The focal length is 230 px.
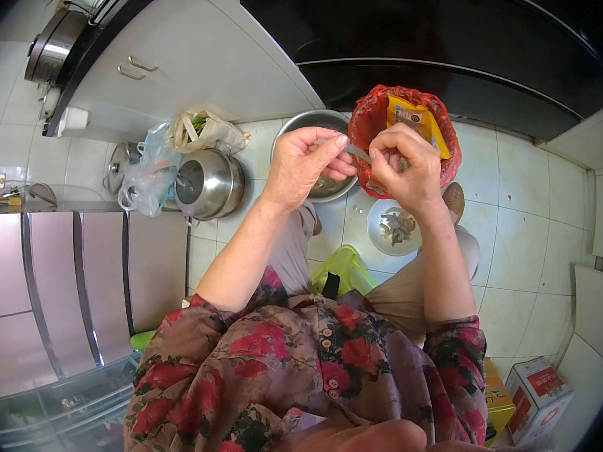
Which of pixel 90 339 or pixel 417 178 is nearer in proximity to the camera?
pixel 417 178

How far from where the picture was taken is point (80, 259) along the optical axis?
21.39 inches

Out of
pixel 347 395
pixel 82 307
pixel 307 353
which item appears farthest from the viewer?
pixel 82 307

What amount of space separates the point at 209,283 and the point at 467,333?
38.3 centimetres

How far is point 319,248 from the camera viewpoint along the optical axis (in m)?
0.865

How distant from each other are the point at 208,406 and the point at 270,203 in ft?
0.767

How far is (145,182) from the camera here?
67.7 centimetres

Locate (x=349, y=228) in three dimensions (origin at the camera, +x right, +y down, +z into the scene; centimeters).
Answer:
(17.8, 0.7, 84.3)

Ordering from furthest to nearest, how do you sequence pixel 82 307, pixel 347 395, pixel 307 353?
pixel 82 307
pixel 307 353
pixel 347 395

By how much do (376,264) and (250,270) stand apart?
1.947 ft

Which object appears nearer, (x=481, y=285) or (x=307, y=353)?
(x=307, y=353)

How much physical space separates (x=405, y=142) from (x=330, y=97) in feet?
2.311

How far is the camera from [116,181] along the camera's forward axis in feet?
3.053

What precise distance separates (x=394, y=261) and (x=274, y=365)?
70.1 centimetres

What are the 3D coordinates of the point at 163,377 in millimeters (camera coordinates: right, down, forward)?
(-152, 169, 184)

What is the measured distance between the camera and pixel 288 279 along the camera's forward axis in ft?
1.563

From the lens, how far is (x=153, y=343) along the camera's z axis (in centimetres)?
23.5

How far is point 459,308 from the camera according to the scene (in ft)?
0.872

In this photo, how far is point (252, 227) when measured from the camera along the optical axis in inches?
11.22

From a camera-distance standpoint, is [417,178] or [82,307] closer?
[417,178]

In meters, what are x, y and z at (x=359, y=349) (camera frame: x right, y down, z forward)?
(0.077, 0.159, 0.265)

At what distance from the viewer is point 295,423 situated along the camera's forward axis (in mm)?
157

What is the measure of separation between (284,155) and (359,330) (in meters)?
0.241
